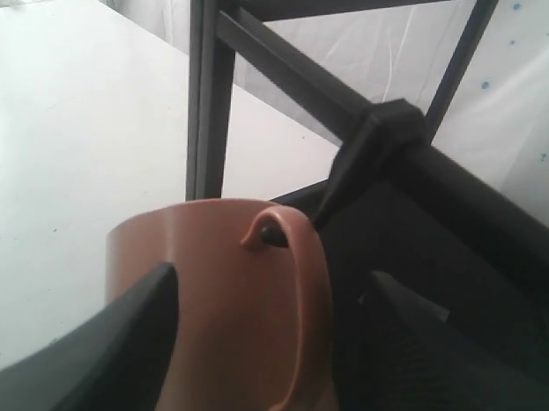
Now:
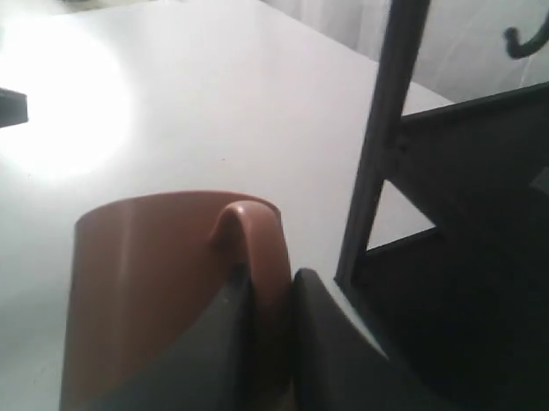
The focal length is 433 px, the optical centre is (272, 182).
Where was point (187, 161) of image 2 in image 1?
[12, 236]
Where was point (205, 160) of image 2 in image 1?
[37, 232]
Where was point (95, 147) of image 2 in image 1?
out of view
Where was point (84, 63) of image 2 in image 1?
out of view
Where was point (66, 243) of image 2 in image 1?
out of view
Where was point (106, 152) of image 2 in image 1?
out of view
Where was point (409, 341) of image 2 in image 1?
out of view
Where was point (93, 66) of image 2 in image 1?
out of view
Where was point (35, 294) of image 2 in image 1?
out of view
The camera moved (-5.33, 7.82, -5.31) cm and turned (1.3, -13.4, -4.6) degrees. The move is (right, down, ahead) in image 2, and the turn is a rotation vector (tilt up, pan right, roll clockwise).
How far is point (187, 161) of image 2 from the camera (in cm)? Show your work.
Same point in image 1: (12, 236)
Lens distortion: small
With the camera's turn undone = (12, 236) rotated by (-1.3, 13.4, 4.6) degrees = (131, 225)
Parallax in y = 225 - 161 = 64 px
Pixels from centre = 225 - 182 = 43 px
Depth = (focal length × move down - pixels from centre × move ahead) / parallax = (433 × 7.82 - 43 × (-5.31)) / 64 = (3386.06 - (-228.33)) / 64 = 3614.39 / 64 = 56.5 cm
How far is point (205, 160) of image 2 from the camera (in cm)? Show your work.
Same point in image 1: (37, 232)
Lens distortion: small
With the camera's turn undone = (37, 232) rotated by (-1.3, 13.4, 4.6) degrees = (152, 224)
Parallax in y = 224 - 160 = 64 px
Pixels from centre = 224 - 182 = 42 px
Depth = (focal length × move down - pixels from centre × move ahead) / parallax = (433 × 7.82 - 42 × (-5.31)) / 64 = (3386.06 - (-223.02)) / 64 = 3609.08 / 64 = 56.4 cm
